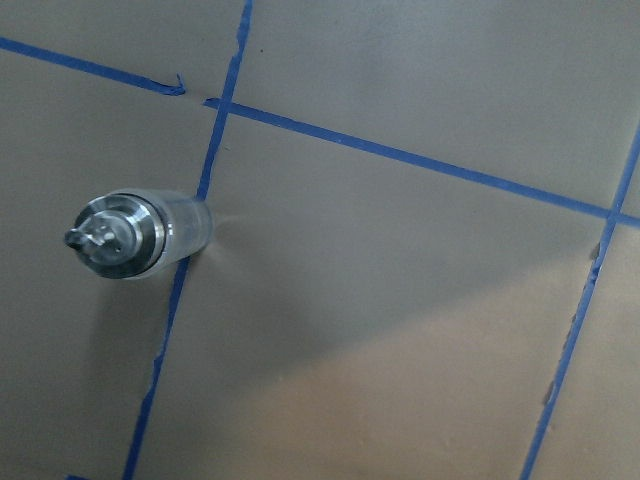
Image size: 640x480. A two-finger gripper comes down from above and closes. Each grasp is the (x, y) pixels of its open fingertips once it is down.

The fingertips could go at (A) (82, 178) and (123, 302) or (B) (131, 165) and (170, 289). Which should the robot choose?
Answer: A

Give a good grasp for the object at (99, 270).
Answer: [[119, 292], [121, 180]]

